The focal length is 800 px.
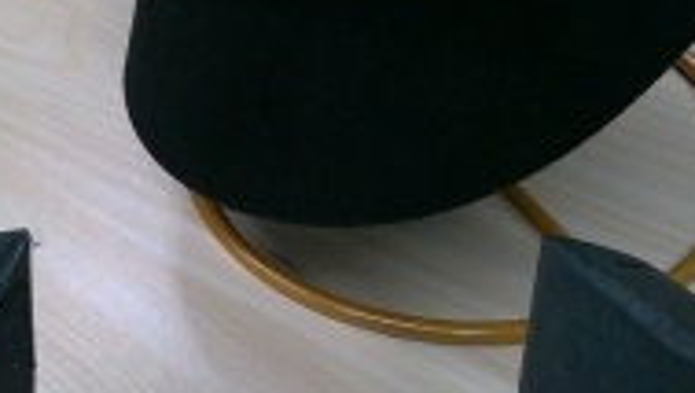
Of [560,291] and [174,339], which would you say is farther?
[174,339]

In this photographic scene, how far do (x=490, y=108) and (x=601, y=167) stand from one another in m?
0.11

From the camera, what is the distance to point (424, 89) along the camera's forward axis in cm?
14.0

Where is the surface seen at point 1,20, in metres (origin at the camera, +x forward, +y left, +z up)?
(0.293, 0.133, 0.069)

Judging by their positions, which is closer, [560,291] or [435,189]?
[560,291]

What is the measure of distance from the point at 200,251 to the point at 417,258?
0.06 meters

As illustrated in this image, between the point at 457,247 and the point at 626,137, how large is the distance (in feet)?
0.22

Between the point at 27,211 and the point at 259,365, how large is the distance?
87mm

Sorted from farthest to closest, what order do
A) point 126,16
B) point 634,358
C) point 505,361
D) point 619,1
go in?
1. point 126,16
2. point 505,361
3. point 619,1
4. point 634,358

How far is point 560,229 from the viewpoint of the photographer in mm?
219

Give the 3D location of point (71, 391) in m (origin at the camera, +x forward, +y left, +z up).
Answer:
(0.181, 0.065, -0.046)

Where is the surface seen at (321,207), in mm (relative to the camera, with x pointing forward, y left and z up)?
(152, 5, -2)

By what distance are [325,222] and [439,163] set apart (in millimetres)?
25

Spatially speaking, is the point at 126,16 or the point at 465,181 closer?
the point at 465,181

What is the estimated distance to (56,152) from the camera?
24.1cm

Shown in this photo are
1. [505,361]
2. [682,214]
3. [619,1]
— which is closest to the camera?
[619,1]

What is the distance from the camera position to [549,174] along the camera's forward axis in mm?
237

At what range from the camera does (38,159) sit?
0.24 meters

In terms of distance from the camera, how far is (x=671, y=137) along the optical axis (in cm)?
24.7

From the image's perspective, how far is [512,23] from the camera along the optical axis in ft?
0.44

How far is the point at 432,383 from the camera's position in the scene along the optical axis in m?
0.19

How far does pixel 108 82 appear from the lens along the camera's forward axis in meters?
0.27

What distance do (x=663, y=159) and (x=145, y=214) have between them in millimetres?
145
